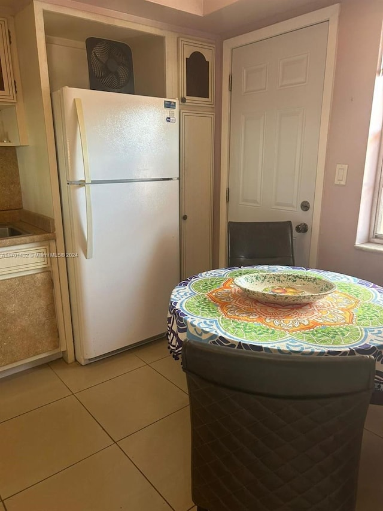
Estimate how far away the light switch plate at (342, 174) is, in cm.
227.7
